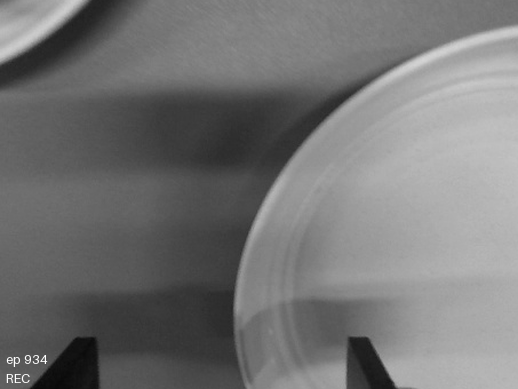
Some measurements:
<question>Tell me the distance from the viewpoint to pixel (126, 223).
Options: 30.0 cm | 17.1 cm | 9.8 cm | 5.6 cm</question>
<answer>17.1 cm</answer>
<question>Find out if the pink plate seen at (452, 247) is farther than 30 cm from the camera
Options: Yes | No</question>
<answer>No</answer>
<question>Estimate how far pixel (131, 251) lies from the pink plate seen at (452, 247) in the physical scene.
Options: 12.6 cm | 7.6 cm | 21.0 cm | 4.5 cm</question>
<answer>12.6 cm</answer>
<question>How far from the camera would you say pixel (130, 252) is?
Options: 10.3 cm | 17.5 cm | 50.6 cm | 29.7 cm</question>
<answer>17.5 cm</answer>
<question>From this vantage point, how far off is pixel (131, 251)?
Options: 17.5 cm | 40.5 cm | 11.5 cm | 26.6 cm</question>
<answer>17.5 cm</answer>
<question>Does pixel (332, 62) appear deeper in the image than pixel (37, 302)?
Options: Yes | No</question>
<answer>No</answer>
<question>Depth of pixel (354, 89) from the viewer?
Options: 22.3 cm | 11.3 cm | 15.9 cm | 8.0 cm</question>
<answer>15.9 cm</answer>
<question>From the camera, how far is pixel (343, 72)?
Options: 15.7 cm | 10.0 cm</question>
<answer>15.7 cm</answer>
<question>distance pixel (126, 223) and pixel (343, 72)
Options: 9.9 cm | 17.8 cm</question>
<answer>9.9 cm</answer>
